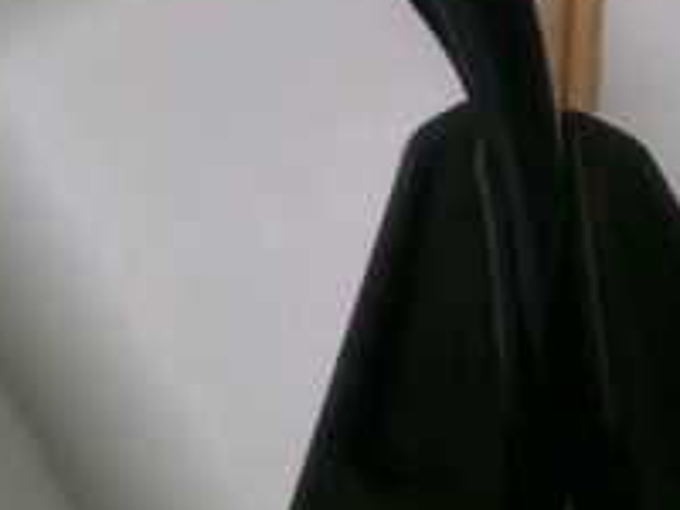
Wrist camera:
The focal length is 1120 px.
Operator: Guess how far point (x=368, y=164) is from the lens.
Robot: about 27.2 cm
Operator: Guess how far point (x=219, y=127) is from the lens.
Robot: about 27.7 cm
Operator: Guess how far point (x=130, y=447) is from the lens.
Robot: about 27.0 cm
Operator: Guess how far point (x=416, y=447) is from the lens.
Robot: about 8.3 cm
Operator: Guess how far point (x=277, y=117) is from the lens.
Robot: about 27.6 cm
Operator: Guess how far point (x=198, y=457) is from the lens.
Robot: about 26.8 cm
